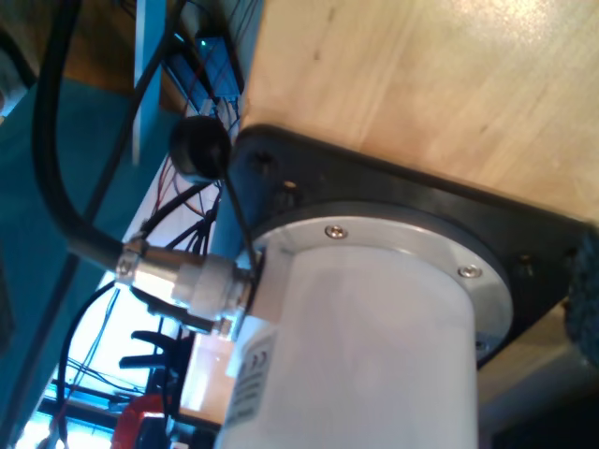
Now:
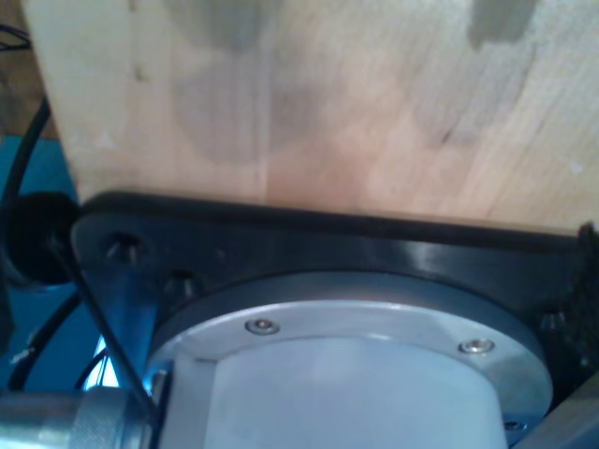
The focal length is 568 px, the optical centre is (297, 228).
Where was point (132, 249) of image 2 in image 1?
[265, 165]
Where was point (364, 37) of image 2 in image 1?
[453, 61]
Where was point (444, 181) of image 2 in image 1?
[475, 156]
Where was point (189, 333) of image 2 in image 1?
[287, 227]
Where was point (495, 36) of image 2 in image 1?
[526, 75]
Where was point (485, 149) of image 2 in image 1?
[505, 141]
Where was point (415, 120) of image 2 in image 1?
[468, 114]
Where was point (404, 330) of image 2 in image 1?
[427, 251]
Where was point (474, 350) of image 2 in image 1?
[467, 275]
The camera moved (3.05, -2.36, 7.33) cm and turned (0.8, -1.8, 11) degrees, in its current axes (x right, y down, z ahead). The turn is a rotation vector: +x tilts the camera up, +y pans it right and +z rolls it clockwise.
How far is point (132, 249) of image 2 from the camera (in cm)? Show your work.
In image 1: (265, 165)
Lens distortion: small
Without the rotation = (265, 165) rotated by (-0.8, 1.8, -11) degrees = (272, 179)
Shift in x = 272 - 132 = 140 px
Pixels from centre = 272 - 297 = -25 px
Depth = (focal length · move right - pixels from centre · move ahead) / shift = (568 · 3.05 - (-25) · 7.33) / 140 = (1732.4 - (-183.25)) / 140 = 1915.65 / 140 = 13.7 cm
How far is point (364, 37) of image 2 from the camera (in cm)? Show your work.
In image 1: (453, 61)
Lens distortion: small
Without the rotation = (453, 61) rotated by (-0.8, 1.8, -11) degrees = (437, 40)
Shift in x = 437 - 364 = 73 px
Pixels from centre = 437 - 297 = 140 px
Depth = (focal length · move right - pixels from centre · move ahead) / shift = (568 · 3.05 - 140 · 7.33) / 73 = (1732.4 - 1026.2) / 73 = 706.2 / 73 = 9.7 cm
